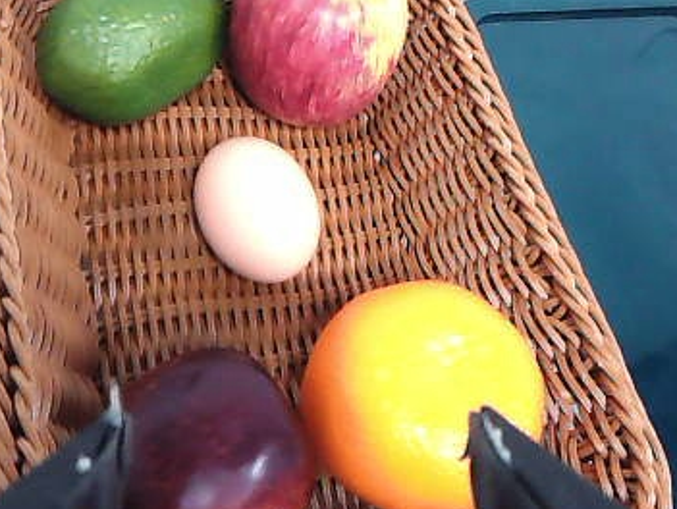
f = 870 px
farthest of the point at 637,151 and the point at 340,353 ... The point at 637,151.
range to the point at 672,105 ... 45 centimetres.
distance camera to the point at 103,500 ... 11 centimetres.
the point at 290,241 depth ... 31 centimetres.
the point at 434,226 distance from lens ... 35 centimetres.
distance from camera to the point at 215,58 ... 35 centimetres.
